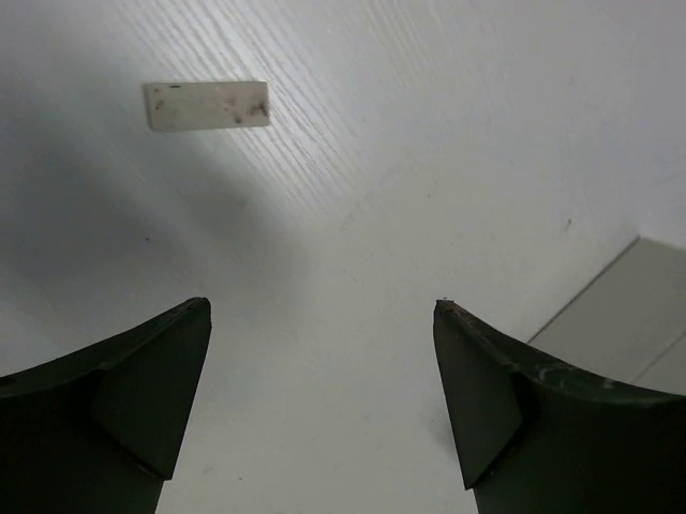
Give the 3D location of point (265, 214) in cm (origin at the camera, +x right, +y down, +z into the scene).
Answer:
(-3.9, -2.6, 23.7)

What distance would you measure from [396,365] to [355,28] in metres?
0.230

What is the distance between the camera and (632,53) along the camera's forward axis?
295 mm

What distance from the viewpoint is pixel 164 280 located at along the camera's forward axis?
228 mm

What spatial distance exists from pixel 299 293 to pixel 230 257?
0.051m

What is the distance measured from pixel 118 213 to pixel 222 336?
93 millimetres

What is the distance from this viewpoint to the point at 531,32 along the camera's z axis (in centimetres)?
25.7

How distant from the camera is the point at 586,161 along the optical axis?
0.318 metres

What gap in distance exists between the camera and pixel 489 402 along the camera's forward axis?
9.5 centimetres

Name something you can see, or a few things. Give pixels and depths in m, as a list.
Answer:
- pale flat rectangle [206,105]: 0.200 m

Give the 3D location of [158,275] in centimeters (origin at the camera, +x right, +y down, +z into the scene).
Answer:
(-9.5, 0.8, 22.6)

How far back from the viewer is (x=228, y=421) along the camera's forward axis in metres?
0.282

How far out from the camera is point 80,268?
210mm

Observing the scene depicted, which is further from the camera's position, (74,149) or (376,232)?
(376,232)

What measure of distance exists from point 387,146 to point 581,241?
21.1 cm

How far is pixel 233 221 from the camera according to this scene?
0.231 metres

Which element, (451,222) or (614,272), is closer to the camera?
(451,222)

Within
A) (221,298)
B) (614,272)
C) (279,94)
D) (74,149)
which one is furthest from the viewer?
(614,272)
